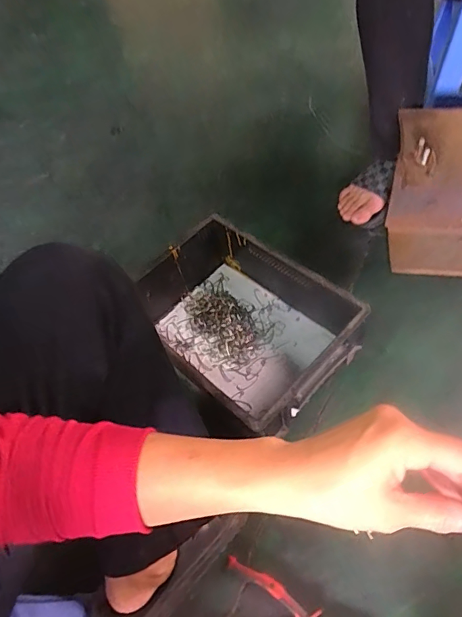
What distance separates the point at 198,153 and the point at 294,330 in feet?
2.001

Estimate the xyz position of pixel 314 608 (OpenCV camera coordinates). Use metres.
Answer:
(0.104, 0.371, 0.550)

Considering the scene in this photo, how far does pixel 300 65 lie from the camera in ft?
4.340

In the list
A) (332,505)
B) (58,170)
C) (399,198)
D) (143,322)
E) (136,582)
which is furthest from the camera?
(58,170)

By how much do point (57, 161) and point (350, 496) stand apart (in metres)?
1.085

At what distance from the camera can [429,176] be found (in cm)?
68.6

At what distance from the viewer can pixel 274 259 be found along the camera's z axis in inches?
28.52

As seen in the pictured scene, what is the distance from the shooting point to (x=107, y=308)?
380 mm

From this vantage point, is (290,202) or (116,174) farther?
(116,174)

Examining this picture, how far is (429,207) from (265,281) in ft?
1.091

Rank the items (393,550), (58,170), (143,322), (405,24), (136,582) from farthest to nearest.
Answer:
1. (58,170)
2. (405,24)
3. (393,550)
4. (136,582)
5. (143,322)

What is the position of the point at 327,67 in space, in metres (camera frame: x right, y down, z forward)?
(0.283, -0.703, 1.336)

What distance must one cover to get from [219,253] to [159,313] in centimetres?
15.7

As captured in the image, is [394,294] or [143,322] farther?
[394,294]

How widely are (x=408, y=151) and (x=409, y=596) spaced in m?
0.633

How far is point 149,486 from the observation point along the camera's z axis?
28.5 cm

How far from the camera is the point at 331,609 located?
54.5 centimetres

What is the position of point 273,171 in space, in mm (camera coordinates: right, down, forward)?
(93, -295, 988)

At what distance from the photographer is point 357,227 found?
892 millimetres

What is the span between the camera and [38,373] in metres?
0.387

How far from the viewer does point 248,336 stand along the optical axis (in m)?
0.784

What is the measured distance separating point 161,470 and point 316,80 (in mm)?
1343

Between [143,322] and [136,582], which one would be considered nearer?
[143,322]
